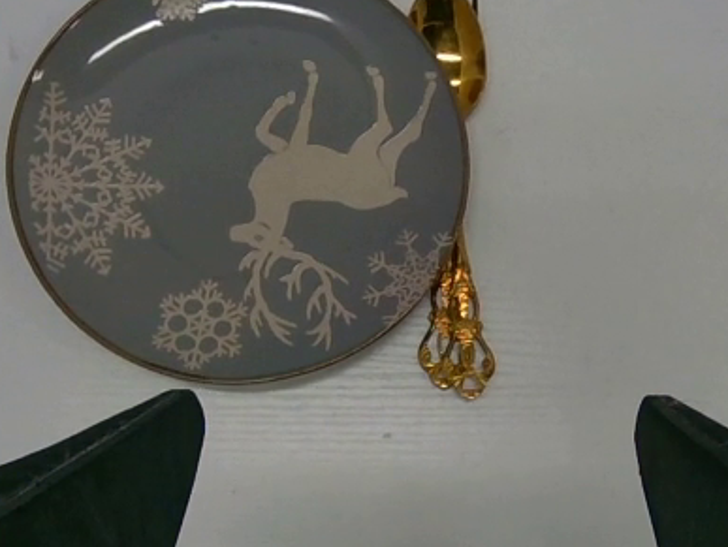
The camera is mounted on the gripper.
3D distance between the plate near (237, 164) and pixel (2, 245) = 11.8 centimeters
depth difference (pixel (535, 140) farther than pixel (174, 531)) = 24.1 centimeters
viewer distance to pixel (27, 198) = 35.5 centimeters
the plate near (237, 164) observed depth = 37.1 centimeters
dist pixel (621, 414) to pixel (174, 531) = 26.5 centimeters
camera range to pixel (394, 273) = 35.0 centimeters
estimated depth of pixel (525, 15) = 39.6 centimeters
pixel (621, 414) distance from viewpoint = 34.7 centimeters
